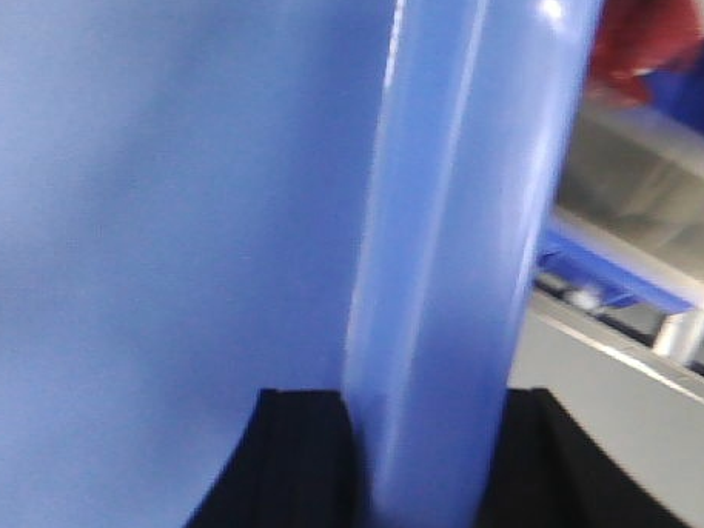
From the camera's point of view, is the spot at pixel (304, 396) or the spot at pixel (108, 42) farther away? spot at pixel (108, 42)
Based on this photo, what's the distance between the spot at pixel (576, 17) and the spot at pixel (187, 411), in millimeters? 122
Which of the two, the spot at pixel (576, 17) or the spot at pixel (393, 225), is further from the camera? spot at pixel (393, 225)
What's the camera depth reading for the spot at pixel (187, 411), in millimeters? 170
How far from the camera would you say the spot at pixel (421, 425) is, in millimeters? 91
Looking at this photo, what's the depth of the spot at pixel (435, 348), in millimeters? 92
